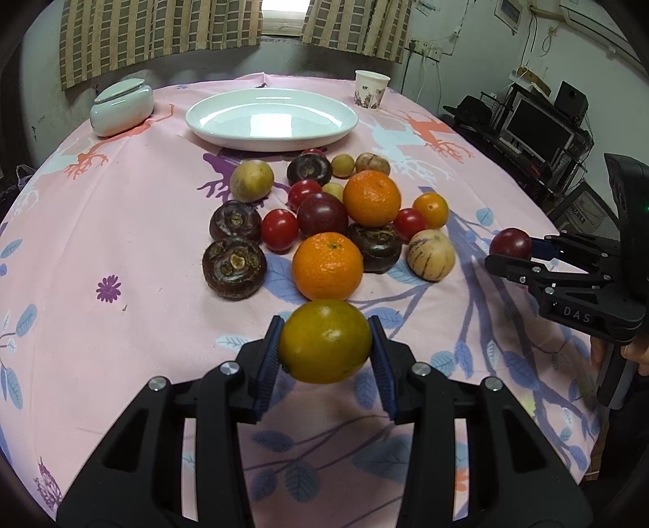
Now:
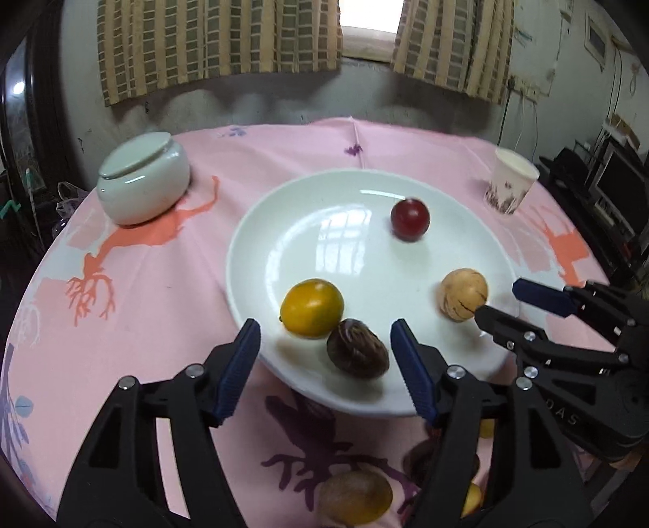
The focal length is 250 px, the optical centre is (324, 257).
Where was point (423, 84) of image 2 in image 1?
[329, 51]
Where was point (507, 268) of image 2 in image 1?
[353, 114]
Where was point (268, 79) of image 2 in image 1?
[200, 57]
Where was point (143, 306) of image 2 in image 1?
[129, 154]
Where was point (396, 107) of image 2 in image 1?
[306, 72]
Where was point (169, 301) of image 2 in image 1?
[147, 147]
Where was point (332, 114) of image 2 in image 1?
hidden
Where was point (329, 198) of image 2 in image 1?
[243, 101]
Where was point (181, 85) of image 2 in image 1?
[128, 67]
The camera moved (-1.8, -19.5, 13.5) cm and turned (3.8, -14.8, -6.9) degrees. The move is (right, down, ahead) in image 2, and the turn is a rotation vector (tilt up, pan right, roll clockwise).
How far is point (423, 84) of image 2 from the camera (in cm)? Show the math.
Match in image 1: (329, 51)
Lens distortion: too large to triangulate
Estimated depth ≈ 70.3 cm
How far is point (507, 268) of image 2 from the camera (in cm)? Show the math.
Match in image 1: (353, 114)
Lens distortion: too large to triangulate
Estimated depth ≈ 18.9 cm
